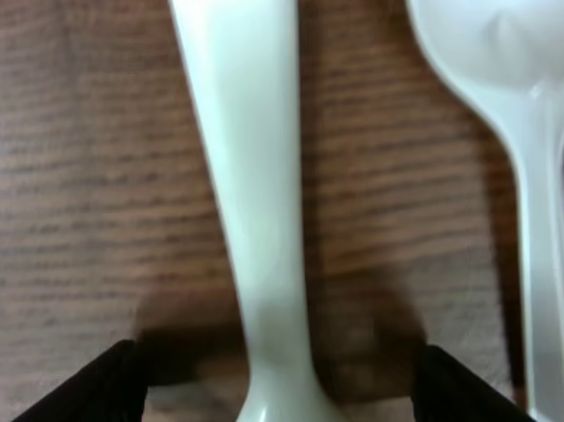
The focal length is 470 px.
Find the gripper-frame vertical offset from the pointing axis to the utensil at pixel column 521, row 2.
Move the gripper 6.8 cm up.
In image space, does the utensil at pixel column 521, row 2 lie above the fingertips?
Yes.
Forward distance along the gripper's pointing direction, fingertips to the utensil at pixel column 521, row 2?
0.9 cm from the fingertips.
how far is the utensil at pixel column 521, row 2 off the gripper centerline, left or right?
My estimate is 4.0 cm to the right.
